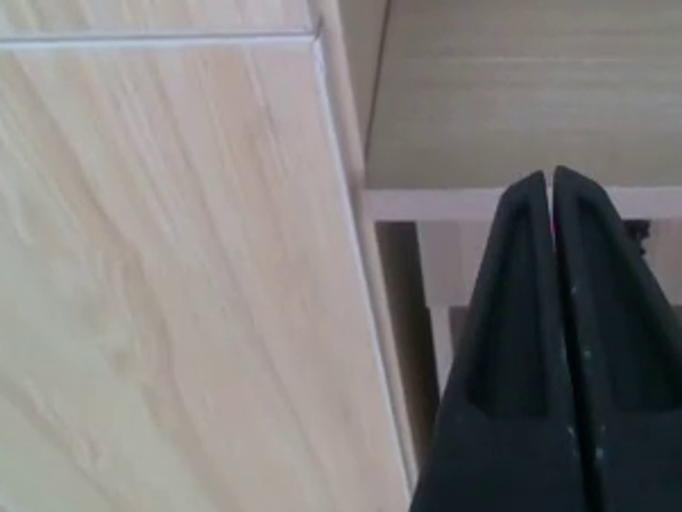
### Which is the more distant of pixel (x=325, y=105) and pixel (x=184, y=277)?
Pixel (x=184, y=277) is the more distant one.

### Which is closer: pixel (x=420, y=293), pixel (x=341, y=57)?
That would be pixel (x=341, y=57).

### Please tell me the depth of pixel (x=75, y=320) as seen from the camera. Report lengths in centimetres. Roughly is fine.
Depth: 56 cm.

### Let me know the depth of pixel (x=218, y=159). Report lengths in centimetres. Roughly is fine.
About 43 cm from the camera.

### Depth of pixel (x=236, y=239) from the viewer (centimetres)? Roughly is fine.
Somewhere near 48 cm.

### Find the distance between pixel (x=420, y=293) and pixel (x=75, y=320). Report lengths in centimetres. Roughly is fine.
Just about 25 cm.

